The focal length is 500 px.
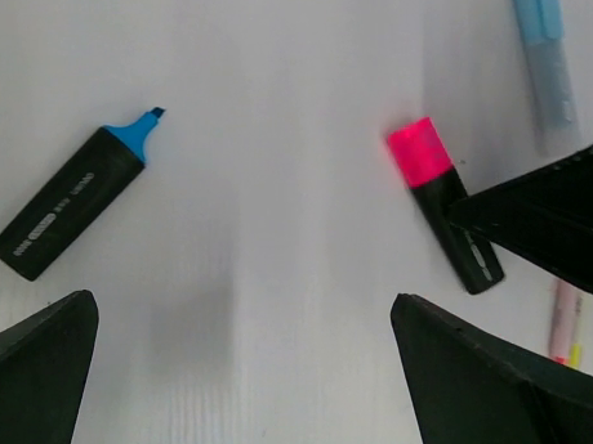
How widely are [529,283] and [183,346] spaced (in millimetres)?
217

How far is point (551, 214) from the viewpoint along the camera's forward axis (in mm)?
244

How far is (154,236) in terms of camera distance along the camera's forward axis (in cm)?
23.7

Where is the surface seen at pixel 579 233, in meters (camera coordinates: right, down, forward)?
(0.127, 0.006, 0.235)

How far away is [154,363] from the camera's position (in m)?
0.23

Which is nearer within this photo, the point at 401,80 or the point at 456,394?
the point at 456,394

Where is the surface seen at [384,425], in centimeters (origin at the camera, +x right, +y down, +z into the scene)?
(4.8, 11.1, 27.1)

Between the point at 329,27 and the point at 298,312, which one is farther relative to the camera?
the point at 329,27

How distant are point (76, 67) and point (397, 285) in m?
0.20

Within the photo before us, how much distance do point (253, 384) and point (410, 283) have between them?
10.6cm

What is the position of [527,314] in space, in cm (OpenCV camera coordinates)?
(14.2, 5.8, 31.8)

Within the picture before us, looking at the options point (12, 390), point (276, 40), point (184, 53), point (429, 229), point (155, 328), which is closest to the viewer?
point (12, 390)

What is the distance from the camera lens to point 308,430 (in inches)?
10.02

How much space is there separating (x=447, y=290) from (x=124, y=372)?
0.18 metres

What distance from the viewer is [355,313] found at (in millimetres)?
273

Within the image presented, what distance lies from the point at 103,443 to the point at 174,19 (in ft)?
0.69

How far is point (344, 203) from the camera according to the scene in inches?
10.98

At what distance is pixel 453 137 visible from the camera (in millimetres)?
313

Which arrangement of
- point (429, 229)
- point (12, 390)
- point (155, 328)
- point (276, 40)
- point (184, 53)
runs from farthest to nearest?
point (429, 229) > point (276, 40) > point (184, 53) > point (155, 328) > point (12, 390)

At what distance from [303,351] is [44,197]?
0.478 feet

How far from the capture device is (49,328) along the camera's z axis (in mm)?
110

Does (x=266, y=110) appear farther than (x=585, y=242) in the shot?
Yes

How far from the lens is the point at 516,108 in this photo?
335mm
